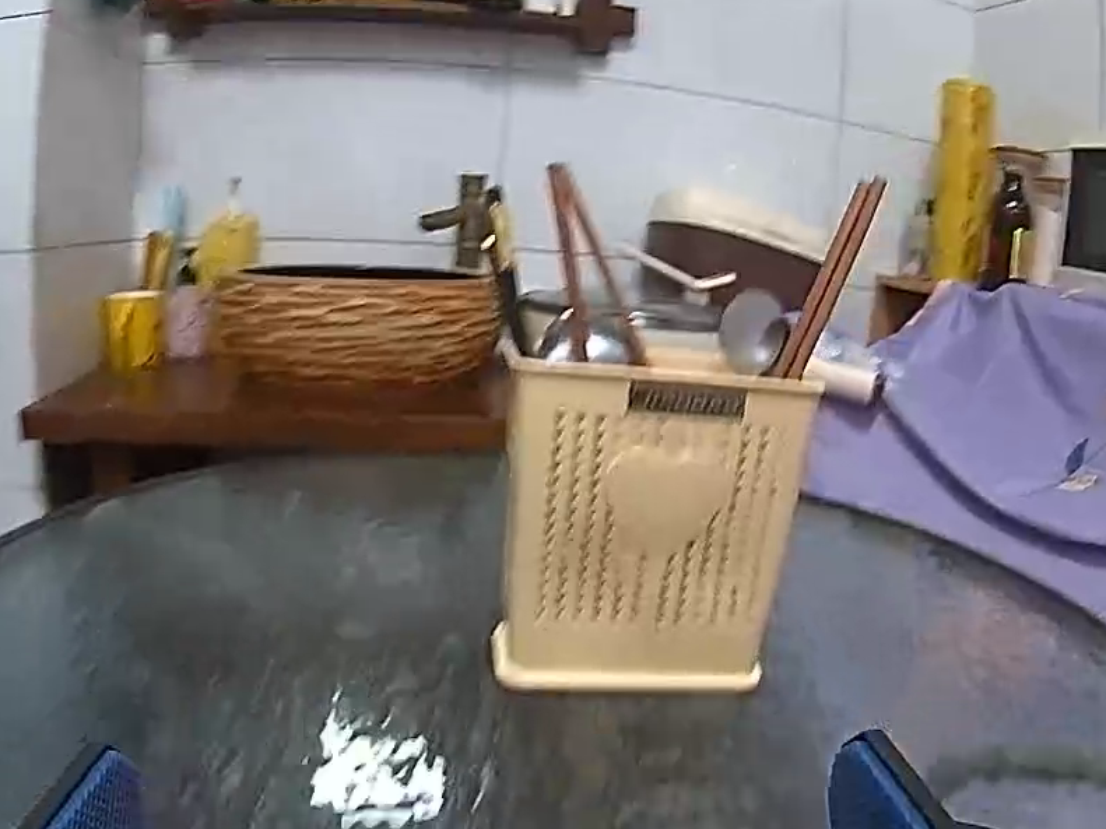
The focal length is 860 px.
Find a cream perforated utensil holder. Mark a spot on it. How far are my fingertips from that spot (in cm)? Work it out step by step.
Where the fingertips would meet: at (487, 720), depth ≈ 13.1 cm
Cream perforated utensil holder: at (656, 487), depth ≈ 37.6 cm
Ahead = object depth - fingertip depth = 37.6 - 13.1 = 24.5 cm
Right of the fingertips ≈ 7.4 cm
Down from the fingertips ≈ -3.9 cm
Total distance = √(ahead² + right² + down²) = √(24.5² + 7.4² + (-3.9)²) = 25.9 cm
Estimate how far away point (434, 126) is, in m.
1.29
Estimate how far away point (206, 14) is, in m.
1.14
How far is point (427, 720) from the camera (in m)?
0.38
